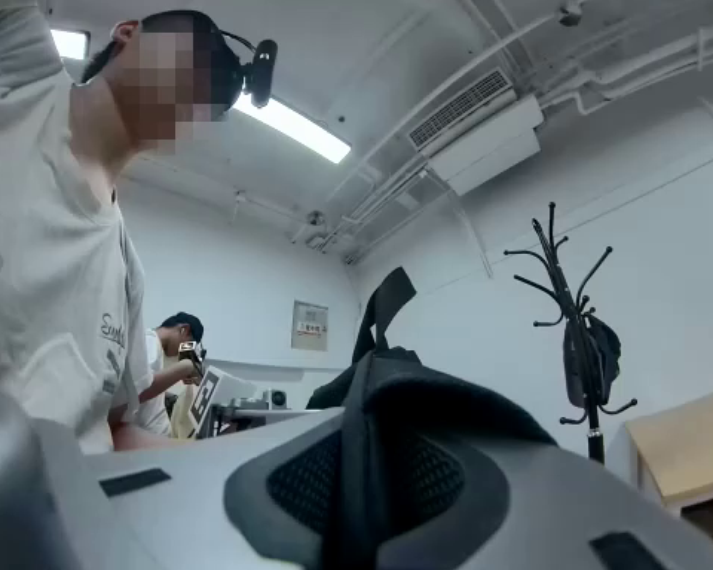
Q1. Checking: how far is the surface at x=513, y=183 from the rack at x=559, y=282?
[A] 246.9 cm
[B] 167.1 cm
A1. B

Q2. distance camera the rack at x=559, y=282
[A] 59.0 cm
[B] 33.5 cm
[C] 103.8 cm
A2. A

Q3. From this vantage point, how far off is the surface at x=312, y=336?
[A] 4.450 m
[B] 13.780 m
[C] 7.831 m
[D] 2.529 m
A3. D

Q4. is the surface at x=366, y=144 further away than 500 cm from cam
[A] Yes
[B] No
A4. B

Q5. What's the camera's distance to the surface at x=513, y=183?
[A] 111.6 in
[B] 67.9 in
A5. B

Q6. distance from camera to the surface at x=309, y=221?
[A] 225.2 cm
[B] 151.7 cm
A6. A

